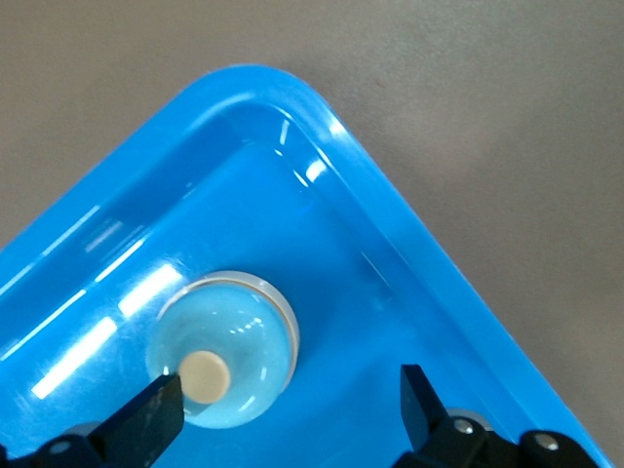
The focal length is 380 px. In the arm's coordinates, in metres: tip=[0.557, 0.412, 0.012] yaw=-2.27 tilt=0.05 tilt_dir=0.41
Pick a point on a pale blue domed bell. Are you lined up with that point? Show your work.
Pale blue domed bell: pixel (225, 347)
Where the gripper would land: (289, 372)
Offset right in the picture ~ -0.022 m
Offset up in the picture ~ 0.019 m
Picture right, in the arm's axes = (cos(yaw), sin(yaw)) = (cos(-2.27), sin(-2.27)) = (-0.644, -0.765)
Picture up, in the arm's axes = (-sin(yaw), cos(yaw)) = (0.765, -0.644)
Move = offset right * picture right + offset up * picture up = -0.022 * (-0.644, -0.765) + 0.019 * (0.765, -0.644) = (0.029, 0.005) m
Goal = tip + move = (0.557, 0.412) + (0.029, 0.005) = (0.586, 0.417) m
Distance to move = sqrt(0.029**2 + 0.005**2) = 0.029 m
Lined up (within 0.02 m)? 0.029 >= 0.02, so no
